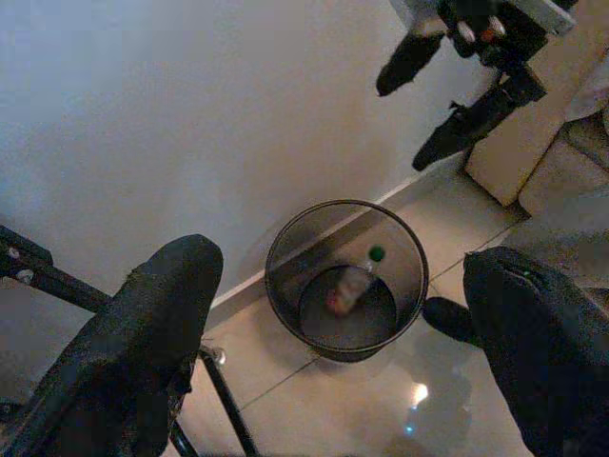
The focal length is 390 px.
Is the beige sofa located at (x=561, y=132) out past 900 mm from the camera? Write 1 for yes and 0 for no.
Answer:
0
Depth estimate for pixel (x=435, y=336), please.
Answer:
812 mm
Work out how far the green cap located at (x=377, y=253) is from the camera's viewpoint.
Answer:
794 mm
Please tell me the depth of pixel (x=20, y=66) as seen from the camera.
Answer:
308 mm
What's the range from the camera to pixel (x=288, y=122)?
Answer:
531 mm
What depth does the camera see pixel (x=169, y=259) at?
Answer:
83 mm
How far off is pixel (x=48, y=288) from whoever took this picture?
Answer:
346 mm
How far is the green cap located at (x=377, y=253) from the beige sofa located at (x=561, y=132)?
Answer:
392 mm
